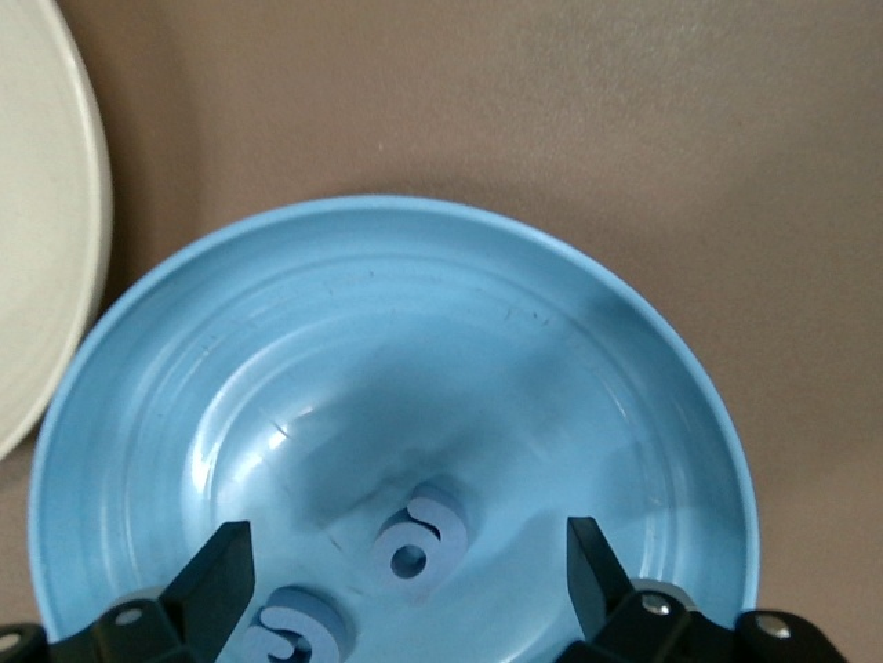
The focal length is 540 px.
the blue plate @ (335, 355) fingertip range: 2.3 inches
